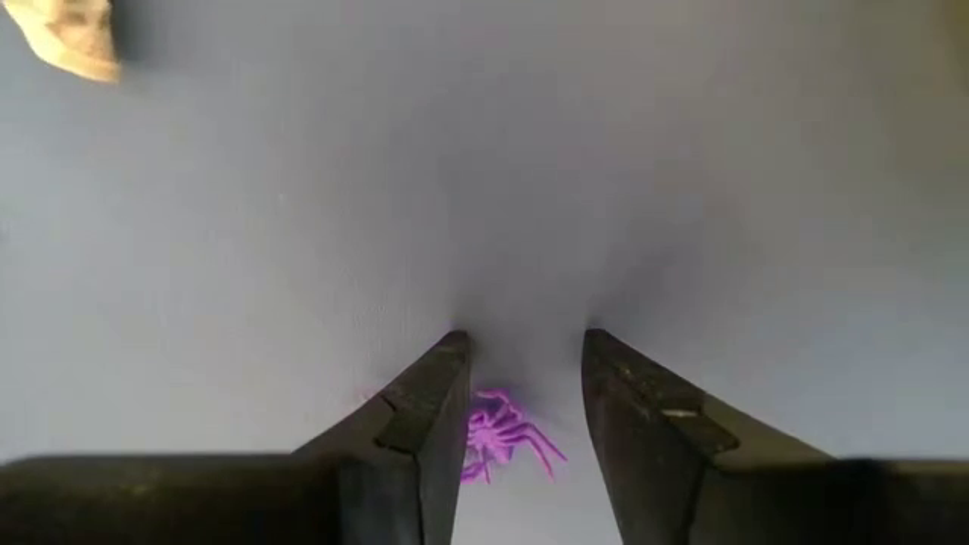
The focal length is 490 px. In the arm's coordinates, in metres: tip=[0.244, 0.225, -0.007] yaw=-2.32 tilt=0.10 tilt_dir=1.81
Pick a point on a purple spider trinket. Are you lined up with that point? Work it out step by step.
Purple spider trinket: pixel (500, 433)
Where the gripper would land: (528, 355)
Gap right in the picture ≈ -0.006 m
Gap up in the picture ≈ -0.015 m
Picture right, in the arm's axes = (cos(yaw), sin(yaw)) = (cos(-2.32), sin(-2.32)) = (-0.681, -0.732)
Picture up, in the arm's axes = (-sin(yaw), cos(yaw)) = (0.732, -0.681)
Move = gap right × picture right + gap up × picture up = -0.006 × (-0.681, -0.732) + (-0.015) × (0.732, -0.681) = (-0.007, 0.015) m
Target = tip + move = (0.244, 0.225) + (-0.007, 0.015) = (0.237, 0.240) m
Distance to move = √((-0.007)² + 0.015²) = 0.017 m
Lined up (within 0.02 m)? 0.017 < 0.02, so yes
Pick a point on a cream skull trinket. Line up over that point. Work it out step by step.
Cream skull trinket: pixel (68, 38)
Where the gripper would land: (528, 355)
Gap right in the picture ≈ -0.075 m
Gap up in the picture ≈ 0.064 m
Picture right, in the arm's axes = (cos(yaw), sin(yaw)) = (cos(-2.32), sin(-2.32)) = (-0.681, -0.732)
Picture up, in the arm's axes = (-sin(yaw), cos(yaw)) = (0.732, -0.681)
Move = gap right × picture right + gap up × picture up = -0.075 × (-0.681, -0.732) + 0.064 × (0.732, -0.681) = (0.098, 0.011) m
Target = tip + move = (0.244, 0.225) + (0.098, 0.011) = (0.342, 0.236) m
Distance to move = √(0.098² + 0.011²) = 0.099 m
Lined up to begin with (within 0.02 m)? 0.099 ≥ 0.02, so no
